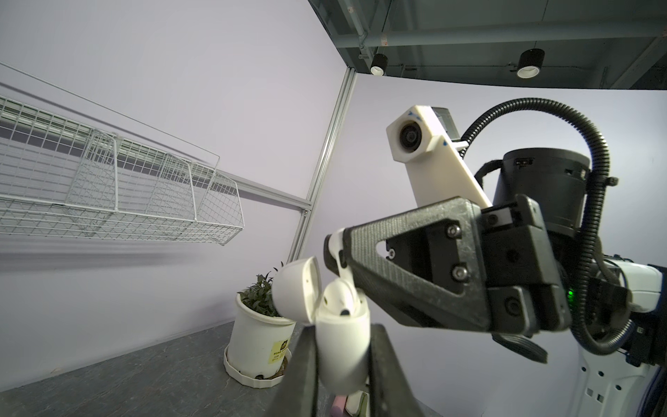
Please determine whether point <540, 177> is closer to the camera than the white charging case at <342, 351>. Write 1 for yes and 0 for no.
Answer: 0
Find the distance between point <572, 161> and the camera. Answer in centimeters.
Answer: 14.7 centimeters
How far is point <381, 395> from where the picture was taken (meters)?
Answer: 0.066 meters
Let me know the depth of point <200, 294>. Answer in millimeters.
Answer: 641 millimeters
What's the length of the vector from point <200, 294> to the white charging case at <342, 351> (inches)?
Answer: 27.2 inches
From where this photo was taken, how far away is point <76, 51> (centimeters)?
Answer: 33.8 centimeters
